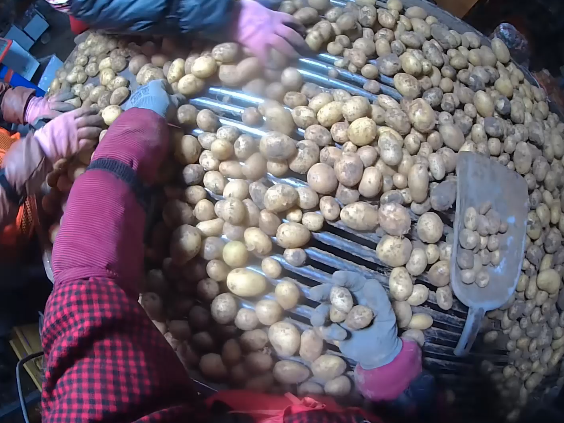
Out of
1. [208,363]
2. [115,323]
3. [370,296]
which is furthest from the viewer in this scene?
[208,363]

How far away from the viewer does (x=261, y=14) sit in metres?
0.314

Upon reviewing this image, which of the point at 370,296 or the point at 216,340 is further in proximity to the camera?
the point at 216,340

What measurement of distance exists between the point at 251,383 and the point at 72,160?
56.5 cm

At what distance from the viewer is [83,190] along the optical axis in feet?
0.623

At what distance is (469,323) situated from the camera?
0.270 meters

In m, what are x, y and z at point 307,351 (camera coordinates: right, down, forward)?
(0.042, 0.216, 0.332)

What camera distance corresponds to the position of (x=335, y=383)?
32.1 centimetres

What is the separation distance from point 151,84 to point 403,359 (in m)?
0.569

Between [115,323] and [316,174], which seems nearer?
[115,323]

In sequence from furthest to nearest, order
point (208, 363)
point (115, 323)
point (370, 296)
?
1. point (208, 363)
2. point (370, 296)
3. point (115, 323)

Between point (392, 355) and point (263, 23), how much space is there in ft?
1.769

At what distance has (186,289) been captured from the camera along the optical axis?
0.346 m

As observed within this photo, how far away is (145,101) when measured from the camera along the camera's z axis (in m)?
0.313

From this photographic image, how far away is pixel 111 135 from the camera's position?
243mm

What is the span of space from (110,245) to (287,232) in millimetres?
229

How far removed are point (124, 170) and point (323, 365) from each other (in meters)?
0.392

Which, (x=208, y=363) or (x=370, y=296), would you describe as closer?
(x=370, y=296)

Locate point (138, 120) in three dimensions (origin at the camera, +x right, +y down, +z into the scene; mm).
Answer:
(-188, -120, 266)

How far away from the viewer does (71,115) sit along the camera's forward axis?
30.5 cm

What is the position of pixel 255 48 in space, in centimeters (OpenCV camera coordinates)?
(-4.0, -27.8, 35.1)

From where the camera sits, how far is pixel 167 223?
0.360m

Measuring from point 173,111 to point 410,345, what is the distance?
0.510m
